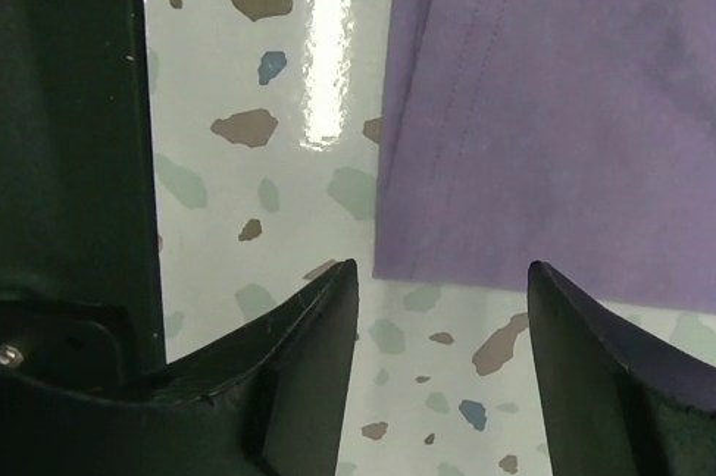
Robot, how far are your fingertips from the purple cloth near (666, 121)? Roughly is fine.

87 mm, roughly.

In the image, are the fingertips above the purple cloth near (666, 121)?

No.

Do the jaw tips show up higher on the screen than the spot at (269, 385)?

Yes.

